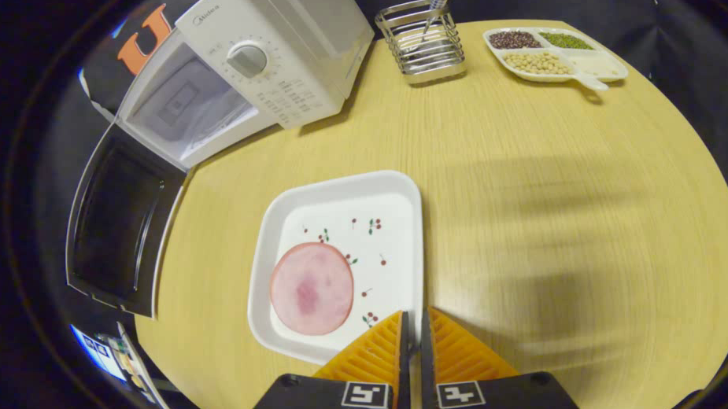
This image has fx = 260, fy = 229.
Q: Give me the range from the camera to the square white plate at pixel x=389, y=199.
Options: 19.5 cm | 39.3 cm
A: 19.5 cm
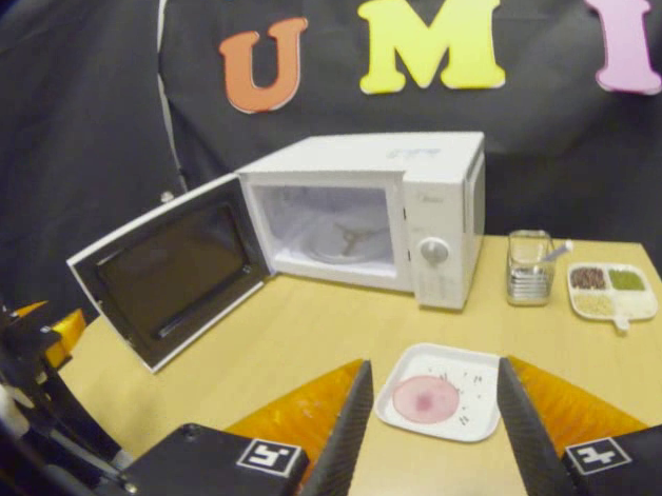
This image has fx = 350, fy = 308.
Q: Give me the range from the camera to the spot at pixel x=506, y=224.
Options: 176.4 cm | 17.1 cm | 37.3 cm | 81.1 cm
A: 81.1 cm
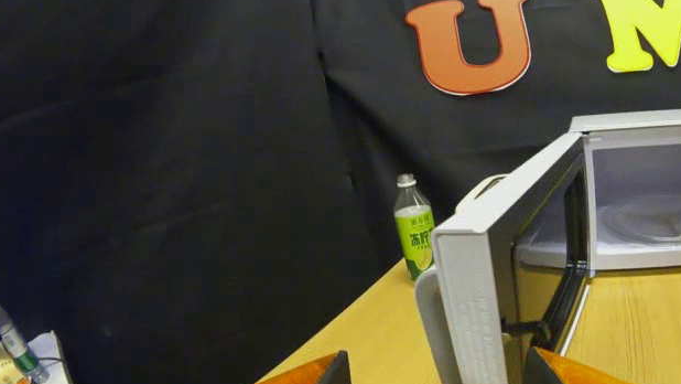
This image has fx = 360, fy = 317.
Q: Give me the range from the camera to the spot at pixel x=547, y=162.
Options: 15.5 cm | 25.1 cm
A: 25.1 cm
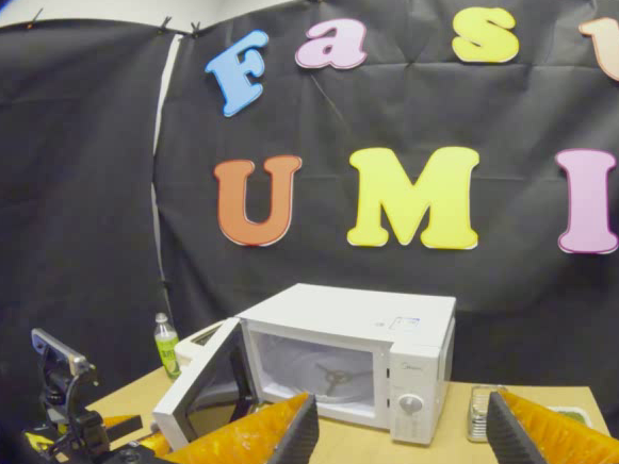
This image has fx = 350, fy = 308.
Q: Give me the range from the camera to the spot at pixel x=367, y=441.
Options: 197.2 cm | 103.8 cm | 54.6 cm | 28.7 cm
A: 54.6 cm
